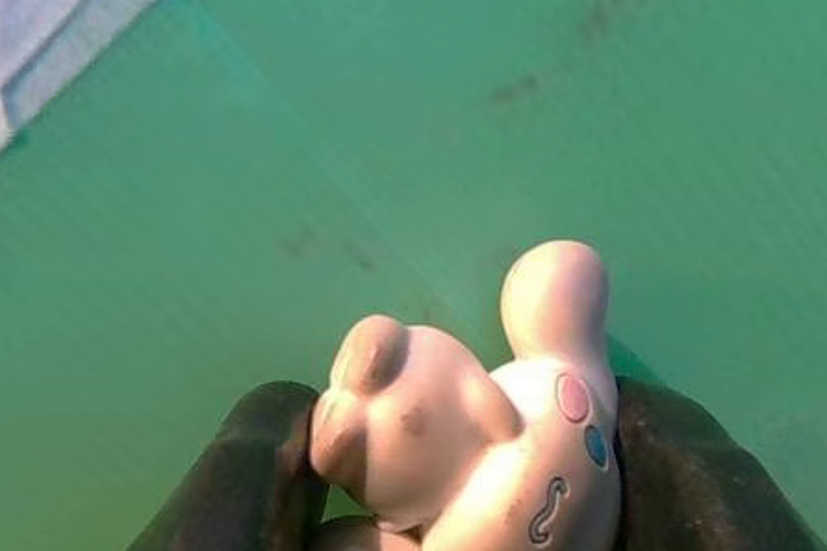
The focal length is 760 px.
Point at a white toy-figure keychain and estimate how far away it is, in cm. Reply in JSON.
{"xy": [486, 475], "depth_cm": 8.0}
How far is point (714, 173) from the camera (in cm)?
11.0
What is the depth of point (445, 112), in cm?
10.6
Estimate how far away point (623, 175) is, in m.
0.110
